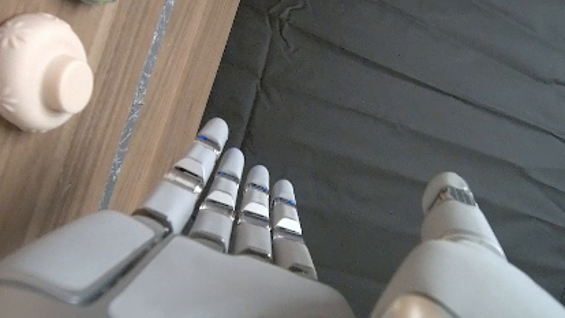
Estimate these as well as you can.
How much farther away does the point at (227, 7) sit than the cream disc at (37, 71)? Answer in a sentence.
Answer: The point at (227, 7) sits 34.4 cm further back.
In terms of distance to the camera, which is greater: the point at (12, 19) or the point at (266, 94)? Answer in a sentence.
Answer: The point at (266, 94) is the more distant one.
How far is the point at (11, 66) from me, looking through this camera? Answer in a sentence.
Answer: I'd say 12.6 cm.
Determine whether the point at (362, 298) is positioned at a distance of less than 40 cm from the camera. Yes or no?
Answer: no
